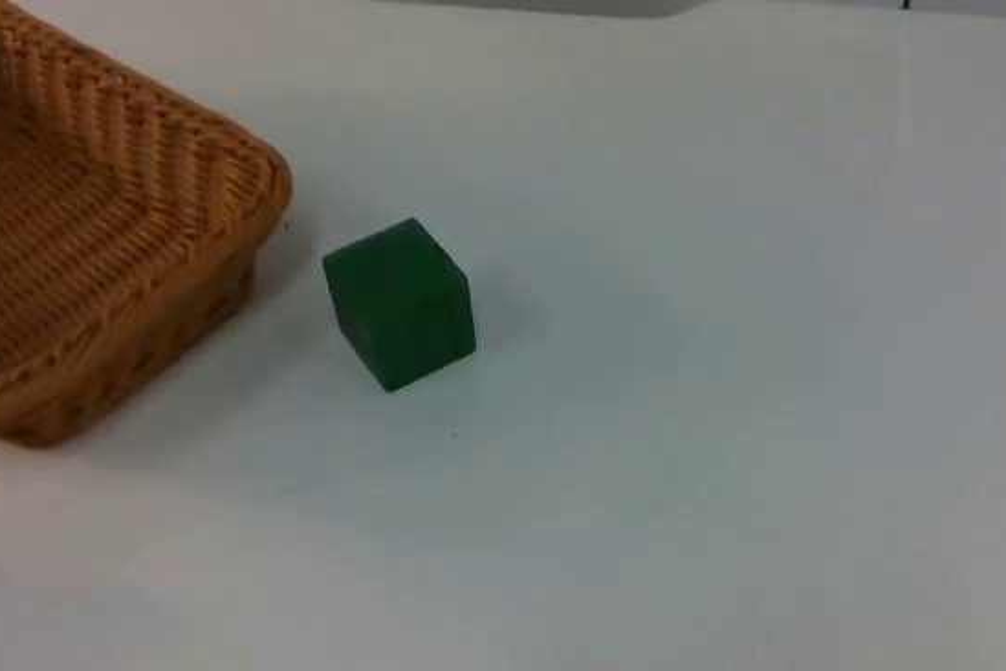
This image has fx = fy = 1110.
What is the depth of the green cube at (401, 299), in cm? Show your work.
Physical size ≈ 6.8 cm
Edges: (369, 235), (437, 371)
Apparent size = √((437 − 369)² + (371 − 235)²) = 152 px
Distance from the camera = focal length × physical size / apparent size = 1110 × 6.8 / 152 = 49.7 cm
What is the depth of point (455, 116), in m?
0.640
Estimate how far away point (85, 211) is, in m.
0.584
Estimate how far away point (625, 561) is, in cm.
46.2
